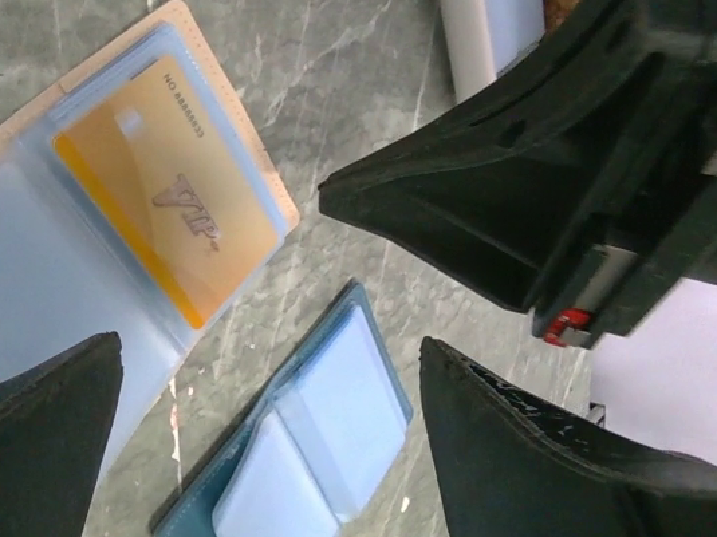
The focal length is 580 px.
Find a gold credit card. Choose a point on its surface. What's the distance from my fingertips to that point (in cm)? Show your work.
Where the fingertips would meet: pixel (268, 347), depth ≈ 14.9 cm
Gold credit card: pixel (145, 154), depth ≈ 19.5 cm
Ahead = object depth - fingertip depth = 19.5 - 14.9 = 4.6 cm
Right of the fingertips ≈ -4.3 cm
Down from the fingertips ≈ -6.0 cm
Distance = √(ahead² + right² + down²) = √(4.6² + (-4.3)² + (-6.0)²) = 8.7 cm
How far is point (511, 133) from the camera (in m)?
0.151
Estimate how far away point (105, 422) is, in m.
0.136
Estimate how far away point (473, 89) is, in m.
0.357
